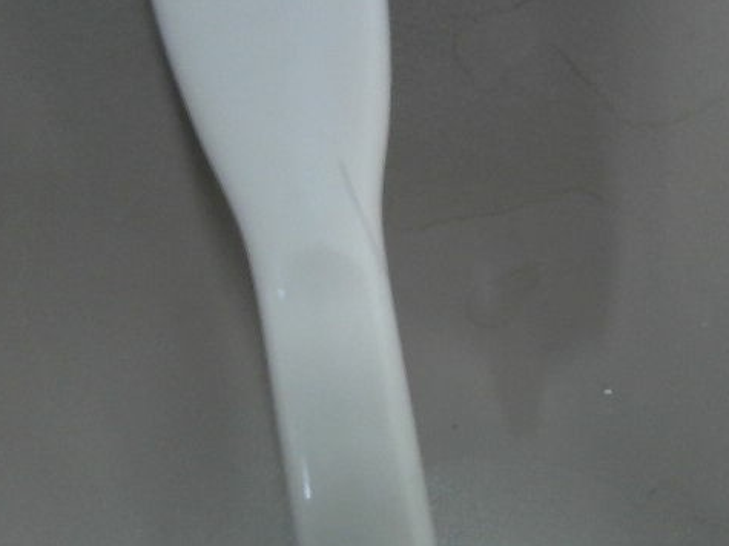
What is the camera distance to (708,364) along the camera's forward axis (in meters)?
0.198

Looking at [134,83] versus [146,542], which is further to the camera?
[146,542]

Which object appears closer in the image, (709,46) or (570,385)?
(709,46)

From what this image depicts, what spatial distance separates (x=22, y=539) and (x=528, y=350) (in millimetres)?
150

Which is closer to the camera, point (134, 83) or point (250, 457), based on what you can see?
point (134, 83)

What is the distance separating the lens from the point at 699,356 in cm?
19.7

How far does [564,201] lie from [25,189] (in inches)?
5.24

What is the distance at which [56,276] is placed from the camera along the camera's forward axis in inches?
7.05

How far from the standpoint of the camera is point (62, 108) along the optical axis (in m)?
0.167

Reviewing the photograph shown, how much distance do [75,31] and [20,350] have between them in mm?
82

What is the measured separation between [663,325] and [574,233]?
0.038 meters

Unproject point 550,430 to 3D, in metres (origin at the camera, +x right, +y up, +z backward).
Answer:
(0.053, -0.044, -0.201)

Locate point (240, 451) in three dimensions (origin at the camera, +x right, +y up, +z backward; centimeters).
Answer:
(-3.4, -4.9, -19.7)

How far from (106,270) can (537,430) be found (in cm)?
12.4

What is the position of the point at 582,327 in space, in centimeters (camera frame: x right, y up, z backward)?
(5.9, -1.5, -19.2)

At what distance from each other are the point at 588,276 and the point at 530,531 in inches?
3.14

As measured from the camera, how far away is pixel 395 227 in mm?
180

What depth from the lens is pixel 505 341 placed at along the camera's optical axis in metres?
0.192

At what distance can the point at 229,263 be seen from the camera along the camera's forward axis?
18.1 centimetres

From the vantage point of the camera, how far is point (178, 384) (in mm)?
190

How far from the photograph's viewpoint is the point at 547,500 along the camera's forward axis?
0.683 ft
